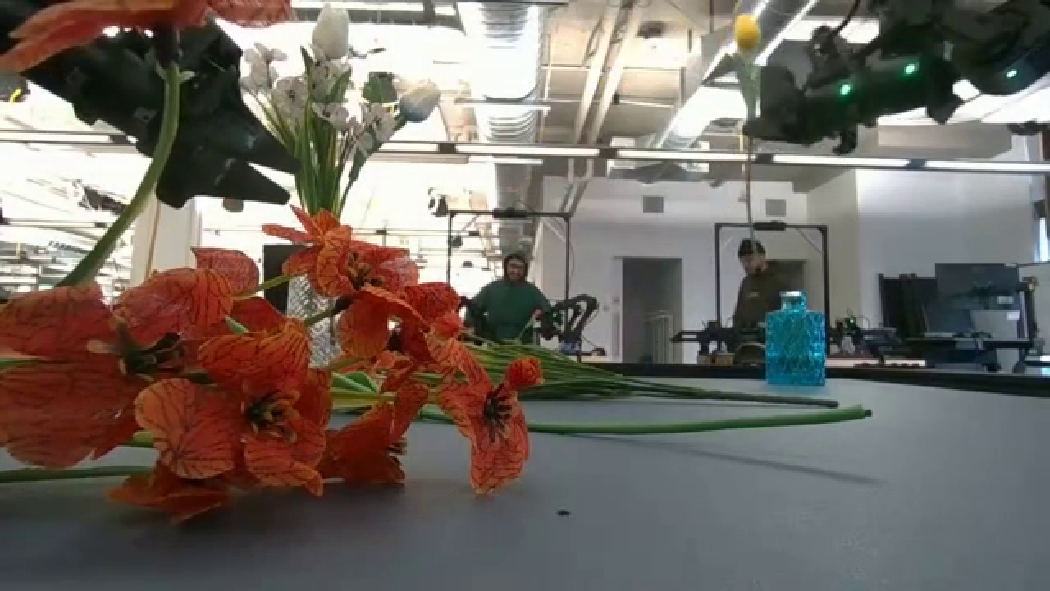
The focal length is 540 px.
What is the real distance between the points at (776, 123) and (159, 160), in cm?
58.8
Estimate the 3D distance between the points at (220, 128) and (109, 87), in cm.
7.6
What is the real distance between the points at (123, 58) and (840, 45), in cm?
66.4
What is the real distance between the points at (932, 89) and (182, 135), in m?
0.630
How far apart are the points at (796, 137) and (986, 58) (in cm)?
19.6
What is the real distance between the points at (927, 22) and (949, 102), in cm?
8.0
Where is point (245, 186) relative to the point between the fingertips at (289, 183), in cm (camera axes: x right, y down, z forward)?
-4.0, 0.1, 0.7
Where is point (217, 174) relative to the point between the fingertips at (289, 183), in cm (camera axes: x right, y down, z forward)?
-6.0, -0.7, 0.2
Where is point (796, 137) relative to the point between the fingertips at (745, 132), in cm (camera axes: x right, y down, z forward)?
4.1, 2.0, -4.7
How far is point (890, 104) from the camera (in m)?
0.526
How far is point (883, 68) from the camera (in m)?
0.524
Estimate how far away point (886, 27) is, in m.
0.526
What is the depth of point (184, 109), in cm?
36.6
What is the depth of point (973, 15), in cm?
45.8
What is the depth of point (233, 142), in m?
0.381
